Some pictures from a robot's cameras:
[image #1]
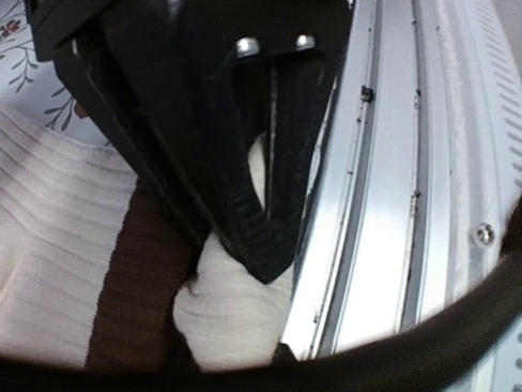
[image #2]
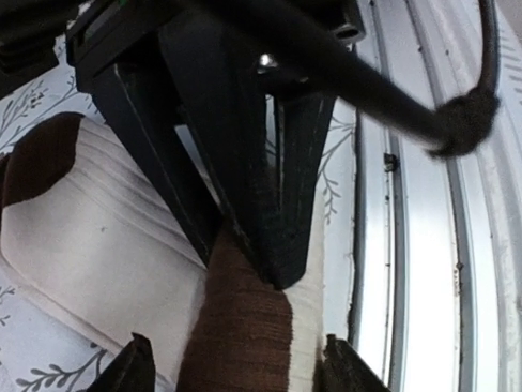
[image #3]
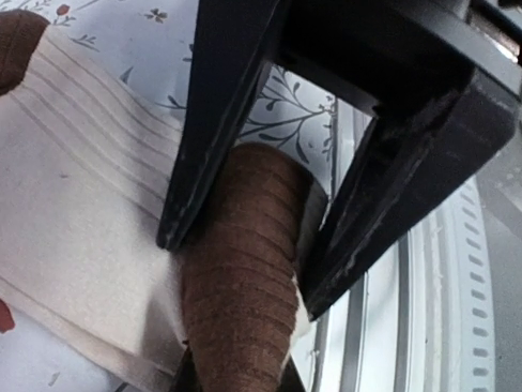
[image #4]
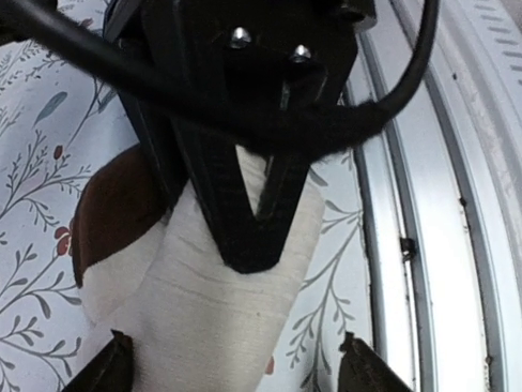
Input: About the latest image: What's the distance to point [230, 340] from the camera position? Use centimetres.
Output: Around 9.7 centimetres.
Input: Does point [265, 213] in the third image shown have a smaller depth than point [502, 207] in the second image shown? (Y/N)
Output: Y.
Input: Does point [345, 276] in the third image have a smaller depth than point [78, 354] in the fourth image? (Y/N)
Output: Y.
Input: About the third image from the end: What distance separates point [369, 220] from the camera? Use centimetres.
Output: Around 14.4 centimetres.
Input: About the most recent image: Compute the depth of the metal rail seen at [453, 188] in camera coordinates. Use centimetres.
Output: Around 13.9 centimetres.
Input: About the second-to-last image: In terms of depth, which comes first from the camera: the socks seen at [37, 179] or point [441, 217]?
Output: The socks seen at [37, 179].
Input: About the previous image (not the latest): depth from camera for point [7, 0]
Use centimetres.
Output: Around 11.5 centimetres.
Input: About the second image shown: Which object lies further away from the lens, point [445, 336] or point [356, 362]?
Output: Point [445, 336].
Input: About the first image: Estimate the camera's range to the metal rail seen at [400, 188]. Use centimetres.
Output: Around 14.6 centimetres.
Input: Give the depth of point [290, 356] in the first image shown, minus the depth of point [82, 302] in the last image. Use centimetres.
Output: -3.5 centimetres.
